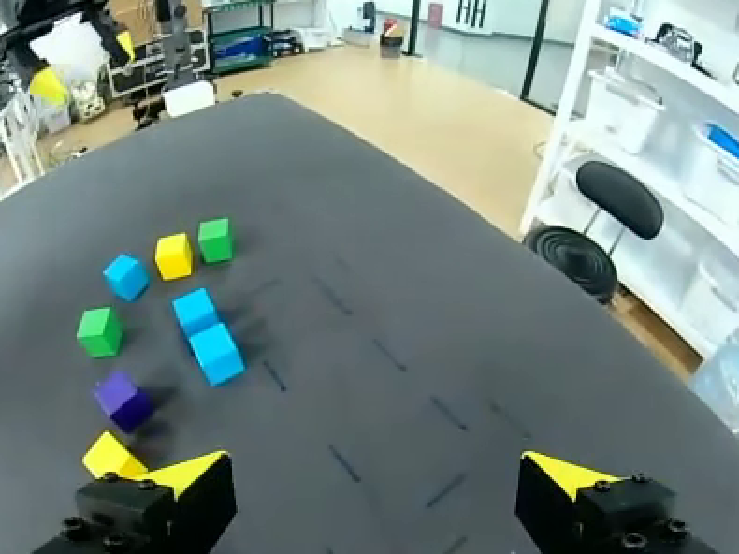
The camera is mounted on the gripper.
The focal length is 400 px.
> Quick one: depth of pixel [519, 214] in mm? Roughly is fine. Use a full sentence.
As far as I can tell, pixel [519, 214] is 1798mm from the camera.
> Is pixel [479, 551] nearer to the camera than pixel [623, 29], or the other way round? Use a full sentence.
Between pixel [623, 29] and pixel [479, 551], the lens is nearest to pixel [479, 551].
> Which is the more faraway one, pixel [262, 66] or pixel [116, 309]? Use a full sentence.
Out of pixel [262, 66] and pixel [116, 309], the one further from the camera is pixel [262, 66].
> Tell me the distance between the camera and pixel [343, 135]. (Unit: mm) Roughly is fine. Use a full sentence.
Measured from the camera, pixel [343, 135] is 593mm away.
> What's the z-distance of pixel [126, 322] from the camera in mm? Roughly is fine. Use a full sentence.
In camera coordinates, pixel [126, 322] has a depth of 318mm.
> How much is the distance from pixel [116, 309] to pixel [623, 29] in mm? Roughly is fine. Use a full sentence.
A string stretched from pixel [116, 309] to pixel [623, 29] would measure 1517mm.
